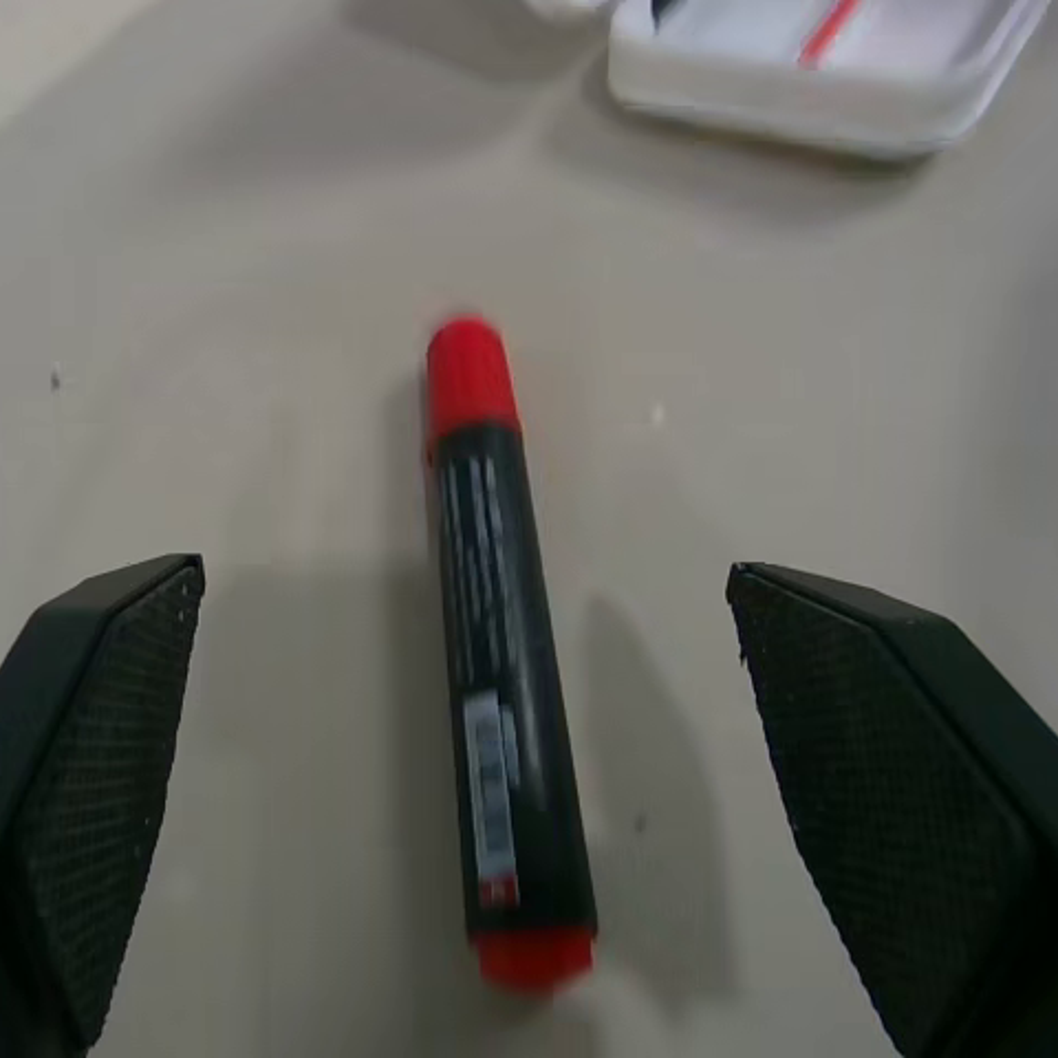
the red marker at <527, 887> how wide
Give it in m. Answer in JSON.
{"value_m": 0.016}

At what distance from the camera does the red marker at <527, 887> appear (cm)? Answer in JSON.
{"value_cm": 11.0}

